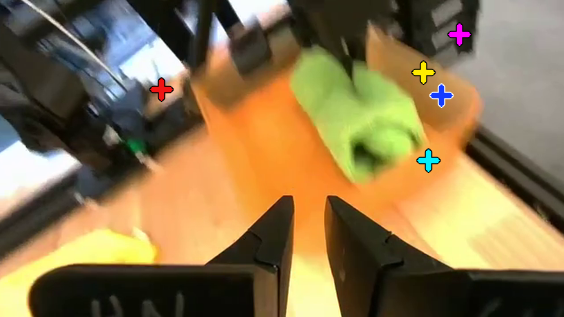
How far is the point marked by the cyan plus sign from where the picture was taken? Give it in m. 0.216
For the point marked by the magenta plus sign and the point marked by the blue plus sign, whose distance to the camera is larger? point marked by the magenta plus sign
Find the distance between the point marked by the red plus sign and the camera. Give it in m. 0.481
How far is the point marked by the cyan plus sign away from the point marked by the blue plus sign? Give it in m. 0.064
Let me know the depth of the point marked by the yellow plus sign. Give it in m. 0.247
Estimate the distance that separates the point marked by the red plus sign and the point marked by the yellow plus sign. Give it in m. 0.401
